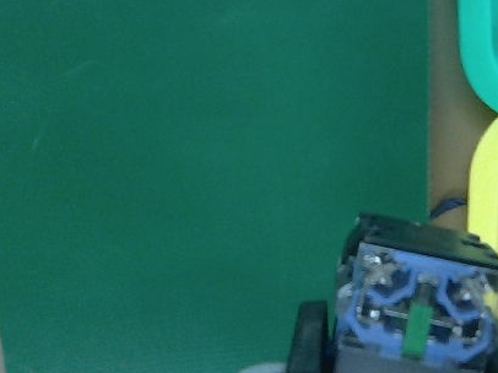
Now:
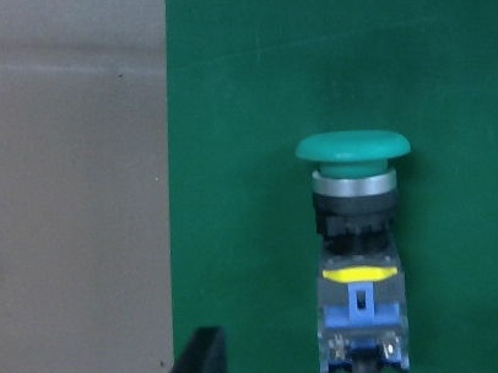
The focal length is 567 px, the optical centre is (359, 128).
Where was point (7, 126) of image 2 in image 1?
out of view
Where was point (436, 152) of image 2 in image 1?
out of view
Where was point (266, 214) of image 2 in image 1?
out of view
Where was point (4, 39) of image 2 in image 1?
out of view
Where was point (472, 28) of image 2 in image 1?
out of view
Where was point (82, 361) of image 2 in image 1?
out of view
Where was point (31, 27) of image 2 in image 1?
out of view
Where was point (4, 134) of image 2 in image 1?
out of view
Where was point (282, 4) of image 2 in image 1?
out of view
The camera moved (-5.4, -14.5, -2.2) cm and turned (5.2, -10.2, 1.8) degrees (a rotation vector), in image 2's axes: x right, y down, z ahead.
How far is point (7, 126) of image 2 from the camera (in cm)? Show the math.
In image 1: out of view, so can't triangulate
Estimated depth ≈ 27.5 cm
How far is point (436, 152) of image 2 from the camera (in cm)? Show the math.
In image 1: out of view, so can't triangulate
Estimated depth ≈ 20.7 cm
